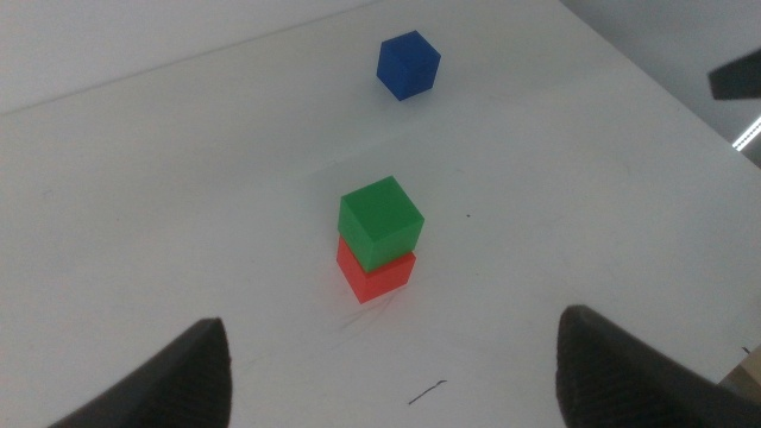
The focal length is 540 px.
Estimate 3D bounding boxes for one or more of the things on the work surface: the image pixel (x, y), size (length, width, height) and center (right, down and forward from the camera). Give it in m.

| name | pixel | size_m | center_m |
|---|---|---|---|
| red cube | [366, 287] | [0.071, 0.037, 0.050] | [-0.010, 0.057, 0.490] |

